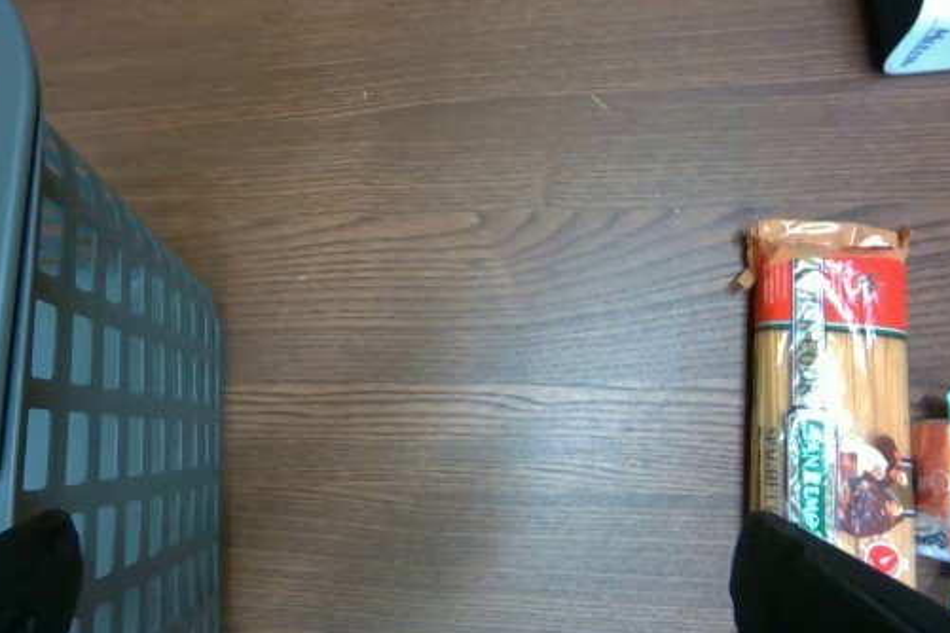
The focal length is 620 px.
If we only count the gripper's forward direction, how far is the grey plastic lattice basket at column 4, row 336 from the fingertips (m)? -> 0.071 m from the fingertips.
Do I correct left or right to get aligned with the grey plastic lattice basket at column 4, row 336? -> The answer is left.
